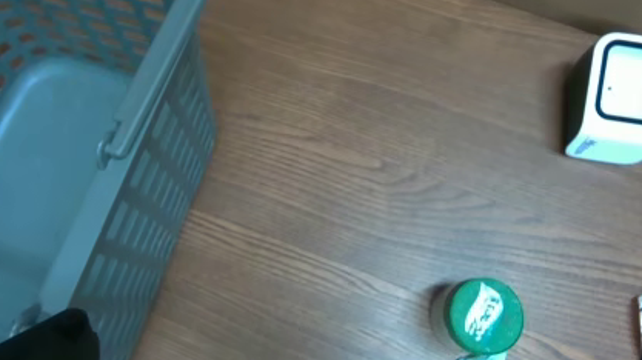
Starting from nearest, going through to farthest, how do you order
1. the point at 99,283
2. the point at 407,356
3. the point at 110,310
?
the point at 99,283 < the point at 110,310 < the point at 407,356

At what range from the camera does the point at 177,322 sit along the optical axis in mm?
513

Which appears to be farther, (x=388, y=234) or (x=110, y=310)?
(x=388, y=234)

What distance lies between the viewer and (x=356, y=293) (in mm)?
519

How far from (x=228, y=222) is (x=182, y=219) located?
0.191 feet

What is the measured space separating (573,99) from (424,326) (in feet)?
1.004

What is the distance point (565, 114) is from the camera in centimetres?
57.1

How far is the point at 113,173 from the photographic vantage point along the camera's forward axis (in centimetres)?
27.4

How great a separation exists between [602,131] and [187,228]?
0.448m

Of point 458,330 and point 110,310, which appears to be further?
point 458,330

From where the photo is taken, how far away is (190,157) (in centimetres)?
45.4

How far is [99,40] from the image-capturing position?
0.503 meters

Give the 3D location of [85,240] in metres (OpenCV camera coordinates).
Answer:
(-0.120, 0.031, 0.262)

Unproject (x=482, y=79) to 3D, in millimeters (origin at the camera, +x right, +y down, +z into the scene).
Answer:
(194, -121, 585)

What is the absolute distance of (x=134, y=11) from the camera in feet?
1.395

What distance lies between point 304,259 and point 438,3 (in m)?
0.356

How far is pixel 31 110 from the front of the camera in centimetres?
55.5

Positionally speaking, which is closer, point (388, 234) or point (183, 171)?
point (183, 171)

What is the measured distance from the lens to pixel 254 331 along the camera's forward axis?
510 mm

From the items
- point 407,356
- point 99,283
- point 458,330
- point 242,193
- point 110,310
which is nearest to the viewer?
point 99,283

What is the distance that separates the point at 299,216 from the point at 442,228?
15.5 cm

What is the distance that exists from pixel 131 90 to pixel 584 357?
1.606 ft

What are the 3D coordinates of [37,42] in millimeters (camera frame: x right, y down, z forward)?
(-298, -146, 538)
